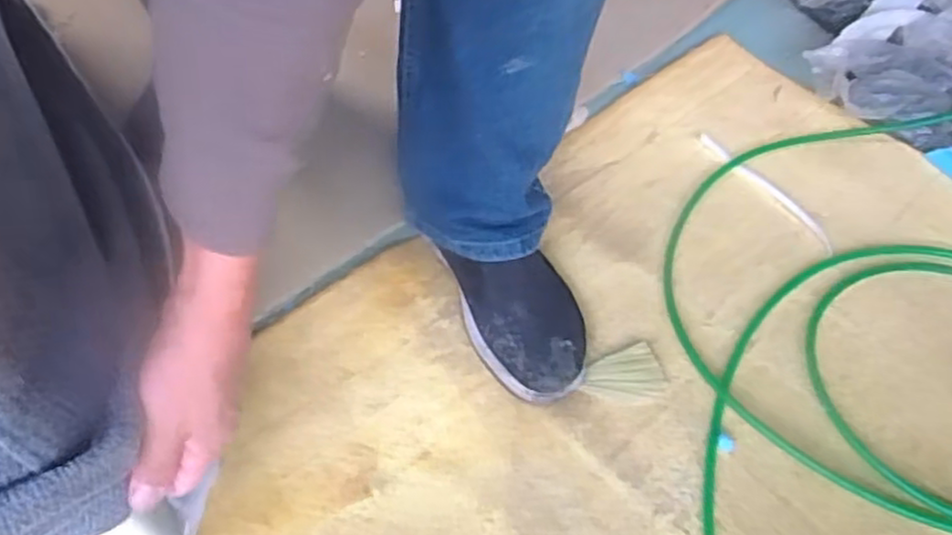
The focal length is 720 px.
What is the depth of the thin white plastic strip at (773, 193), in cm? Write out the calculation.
Endpoints: (700, 133), (833, 246)
Real size ≈ 21.0 cm
Size in pixels = √((833 - 700)² + (246 - 133)²) = 175 px
Depth = focal length · real size / size in pixels = 720 · 21.0 / 175 = 86.4 cm
